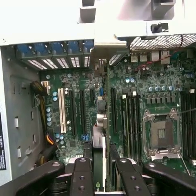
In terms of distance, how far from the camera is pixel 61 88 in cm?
30.3

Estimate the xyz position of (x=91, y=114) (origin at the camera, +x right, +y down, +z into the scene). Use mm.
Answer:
(-14, 32, 321)

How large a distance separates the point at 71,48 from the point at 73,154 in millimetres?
211

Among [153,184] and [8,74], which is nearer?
[153,184]

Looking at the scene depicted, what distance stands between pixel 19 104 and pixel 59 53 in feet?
0.282

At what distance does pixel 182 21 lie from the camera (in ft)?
0.590

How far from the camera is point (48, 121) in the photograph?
0.309m

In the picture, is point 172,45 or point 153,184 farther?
point 172,45

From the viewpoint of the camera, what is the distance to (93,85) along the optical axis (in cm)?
32.2

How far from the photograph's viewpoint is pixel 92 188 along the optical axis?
73 mm

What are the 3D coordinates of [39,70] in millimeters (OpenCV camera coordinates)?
(-113, -53, 302)

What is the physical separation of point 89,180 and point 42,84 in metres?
0.239

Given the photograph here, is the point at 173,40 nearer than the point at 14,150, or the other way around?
the point at 14,150

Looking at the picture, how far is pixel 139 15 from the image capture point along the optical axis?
0.343 metres

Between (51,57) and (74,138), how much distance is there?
170 mm

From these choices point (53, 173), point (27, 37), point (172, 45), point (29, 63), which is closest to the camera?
point (53, 173)

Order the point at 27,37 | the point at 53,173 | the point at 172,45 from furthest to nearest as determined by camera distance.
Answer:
the point at 172,45 → the point at 27,37 → the point at 53,173

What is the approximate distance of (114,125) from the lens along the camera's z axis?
1.065ft

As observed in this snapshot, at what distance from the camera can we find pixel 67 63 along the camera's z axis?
26.4cm

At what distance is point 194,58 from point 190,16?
0.098 m

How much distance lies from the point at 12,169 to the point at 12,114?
0.063 meters

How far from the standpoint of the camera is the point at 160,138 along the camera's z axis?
333 millimetres

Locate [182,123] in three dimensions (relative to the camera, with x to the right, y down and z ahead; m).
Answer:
(0.173, 0.052, 0.336)
